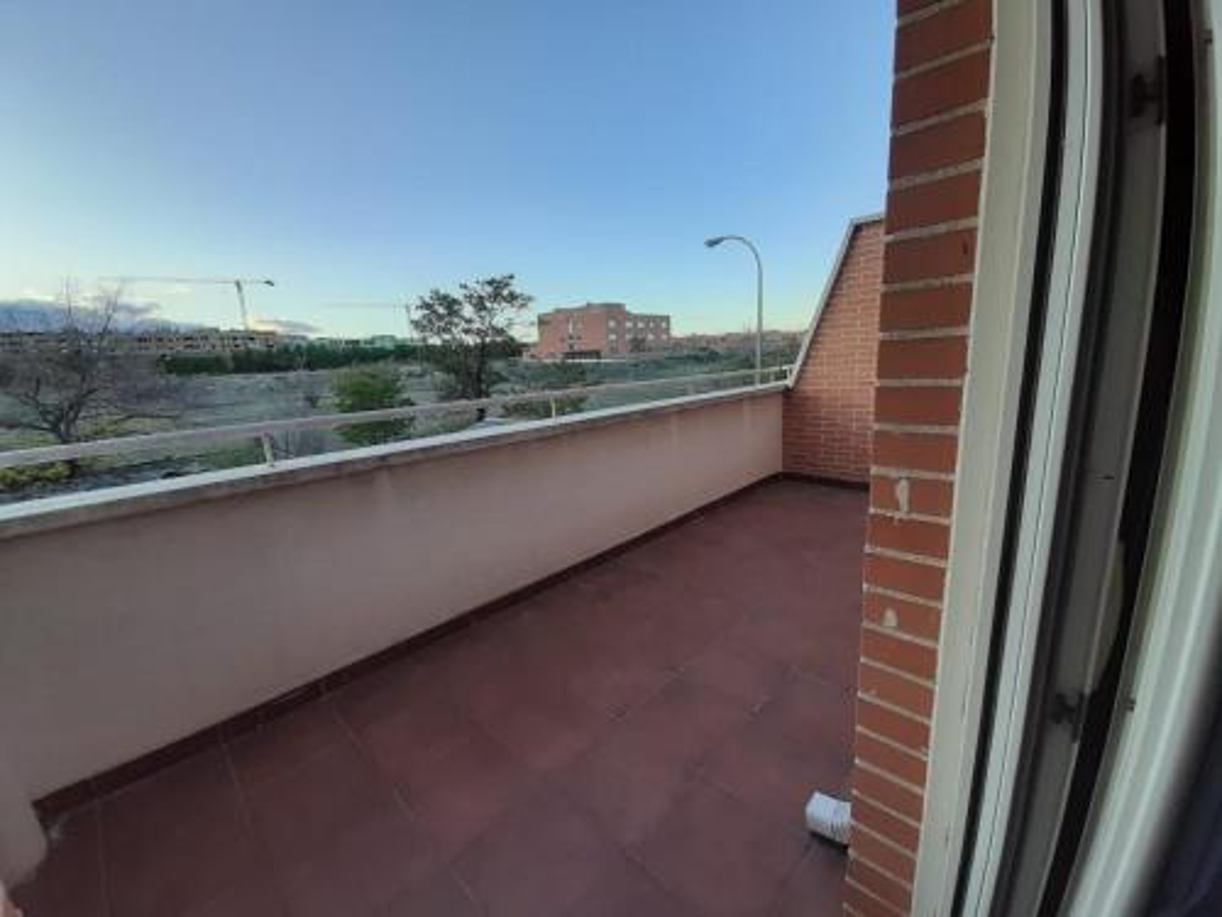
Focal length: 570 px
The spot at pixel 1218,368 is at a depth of 93.4 cm.
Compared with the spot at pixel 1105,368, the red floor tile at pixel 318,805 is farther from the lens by 77.5 cm.
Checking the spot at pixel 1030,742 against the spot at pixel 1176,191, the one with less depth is the spot at pixel 1176,191.
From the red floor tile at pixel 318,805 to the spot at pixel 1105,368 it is 236.4 cm.
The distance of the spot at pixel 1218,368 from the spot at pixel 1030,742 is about 76.2 cm.
